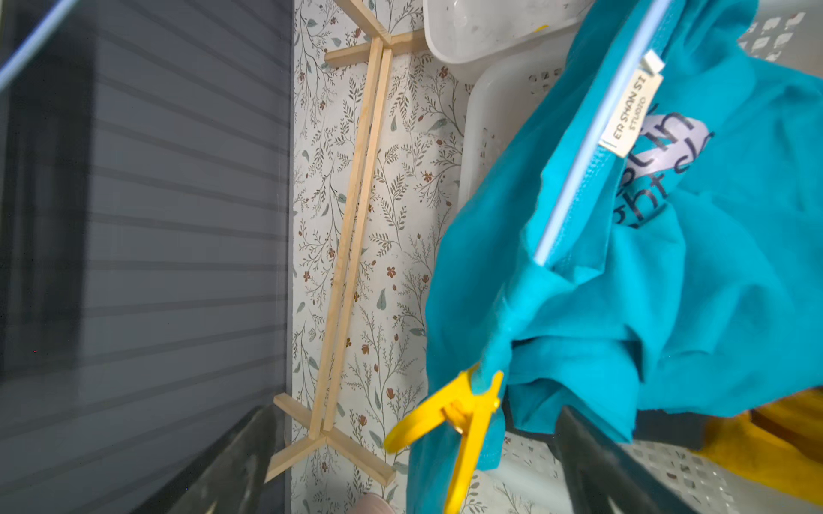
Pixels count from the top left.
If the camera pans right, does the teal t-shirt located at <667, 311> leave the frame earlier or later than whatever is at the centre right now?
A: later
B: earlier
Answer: A
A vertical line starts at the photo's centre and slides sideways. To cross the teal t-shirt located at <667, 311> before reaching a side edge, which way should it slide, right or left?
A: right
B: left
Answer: A
